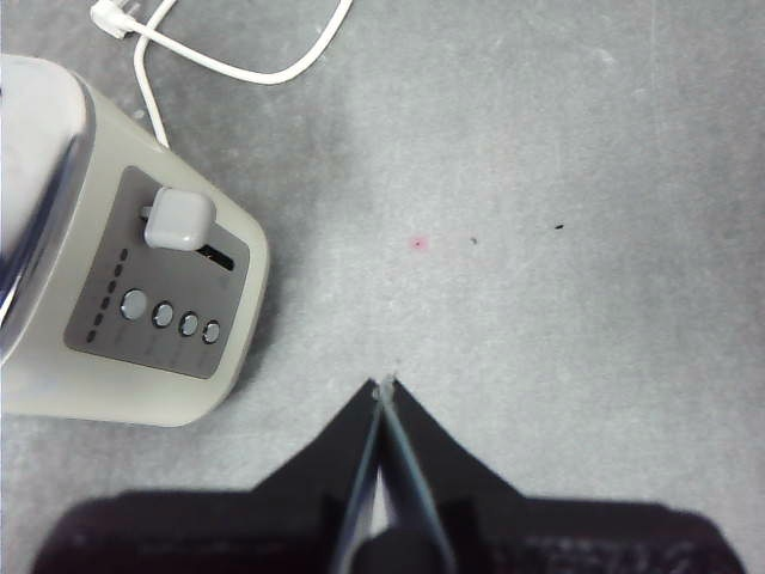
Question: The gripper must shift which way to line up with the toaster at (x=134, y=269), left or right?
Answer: left

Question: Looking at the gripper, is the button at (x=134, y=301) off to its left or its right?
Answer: left

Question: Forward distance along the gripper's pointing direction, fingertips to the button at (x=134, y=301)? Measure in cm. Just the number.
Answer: 11.1

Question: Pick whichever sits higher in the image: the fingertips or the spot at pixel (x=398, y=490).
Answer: the fingertips

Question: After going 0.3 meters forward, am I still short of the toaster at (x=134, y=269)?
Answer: no

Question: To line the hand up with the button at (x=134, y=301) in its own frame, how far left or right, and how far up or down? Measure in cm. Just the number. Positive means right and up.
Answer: [-11.6, -2.3]

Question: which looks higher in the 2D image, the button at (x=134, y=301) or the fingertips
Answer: the button at (x=134, y=301)

